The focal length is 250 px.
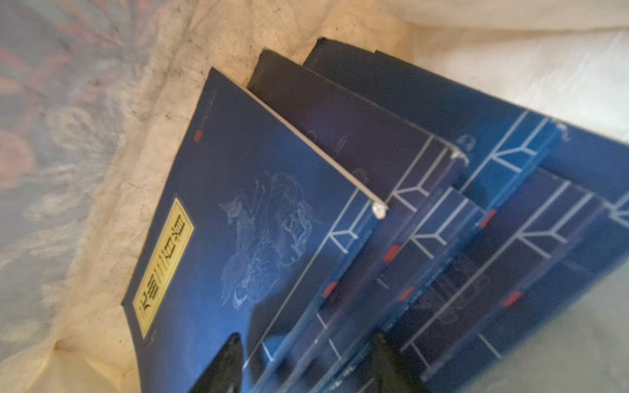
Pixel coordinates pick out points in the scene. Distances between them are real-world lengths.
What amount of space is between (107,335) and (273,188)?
0.490ft

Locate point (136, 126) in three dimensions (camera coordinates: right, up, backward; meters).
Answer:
(-0.087, 0.032, -0.121)

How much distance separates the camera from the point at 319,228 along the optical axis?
78 mm

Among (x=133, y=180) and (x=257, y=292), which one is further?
(x=133, y=180)

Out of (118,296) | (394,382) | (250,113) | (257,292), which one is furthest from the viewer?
(118,296)

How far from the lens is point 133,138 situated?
0.123 metres

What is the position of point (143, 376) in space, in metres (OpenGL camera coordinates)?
(-0.093, -0.091, -0.131)

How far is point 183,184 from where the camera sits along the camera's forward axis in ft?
0.448

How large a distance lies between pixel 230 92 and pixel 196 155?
36 millimetres

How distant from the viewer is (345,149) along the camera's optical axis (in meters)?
0.087

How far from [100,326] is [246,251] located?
0.424 ft

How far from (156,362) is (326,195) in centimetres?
12.8

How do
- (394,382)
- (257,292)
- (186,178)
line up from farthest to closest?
(186,178)
(257,292)
(394,382)

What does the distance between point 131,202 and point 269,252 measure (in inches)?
4.13

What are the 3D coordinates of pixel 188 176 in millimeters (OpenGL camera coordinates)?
(-69, 10, -135)

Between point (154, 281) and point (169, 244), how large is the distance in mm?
24

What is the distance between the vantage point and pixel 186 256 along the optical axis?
125mm

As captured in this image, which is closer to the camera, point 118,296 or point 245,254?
point 245,254

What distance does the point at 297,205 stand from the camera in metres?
0.086

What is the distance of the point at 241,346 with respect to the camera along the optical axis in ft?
0.270

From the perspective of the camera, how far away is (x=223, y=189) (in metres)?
0.115

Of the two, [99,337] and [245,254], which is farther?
[99,337]

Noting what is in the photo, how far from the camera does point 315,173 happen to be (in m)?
0.083
